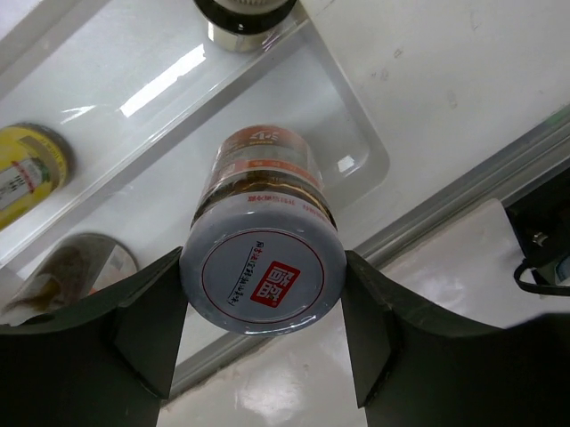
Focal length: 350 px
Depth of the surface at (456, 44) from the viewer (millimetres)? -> 223 mm
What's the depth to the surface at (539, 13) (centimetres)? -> 22.1 cm
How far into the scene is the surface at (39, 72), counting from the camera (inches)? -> 7.9 in
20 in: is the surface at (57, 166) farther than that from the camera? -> no
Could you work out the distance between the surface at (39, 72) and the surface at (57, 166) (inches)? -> 2.2 in
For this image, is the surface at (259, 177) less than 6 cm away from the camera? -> no
